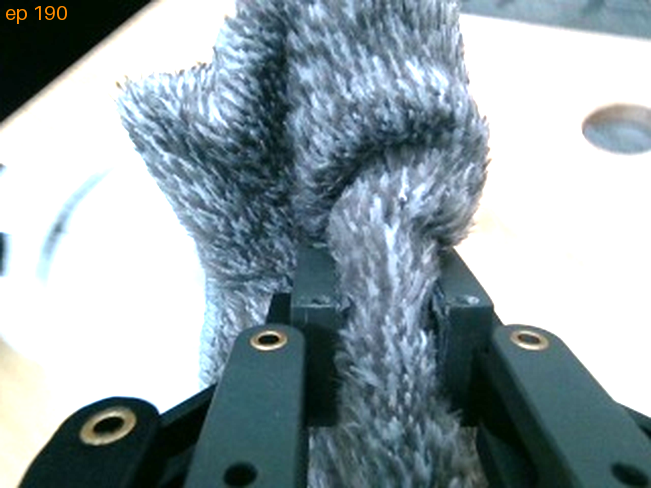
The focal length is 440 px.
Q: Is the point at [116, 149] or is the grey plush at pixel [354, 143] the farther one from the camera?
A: the point at [116, 149]
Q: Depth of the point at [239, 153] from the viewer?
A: It's 0.095 m away.
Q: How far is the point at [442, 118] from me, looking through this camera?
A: It's roughly 0.083 m from the lens.
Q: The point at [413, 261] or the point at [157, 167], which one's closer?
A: The point at [413, 261] sits closer.
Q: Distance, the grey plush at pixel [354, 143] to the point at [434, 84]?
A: 0.018 m or so.
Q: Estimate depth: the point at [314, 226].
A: Somewhere near 0.096 m.
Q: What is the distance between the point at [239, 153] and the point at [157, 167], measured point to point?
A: That's roughly 0.022 m.
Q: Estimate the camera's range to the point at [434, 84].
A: Roughly 0.082 m.
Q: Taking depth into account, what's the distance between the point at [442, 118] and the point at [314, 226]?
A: That's roughly 0.034 m.
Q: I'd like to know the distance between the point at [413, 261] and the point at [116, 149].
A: About 0.192 m.
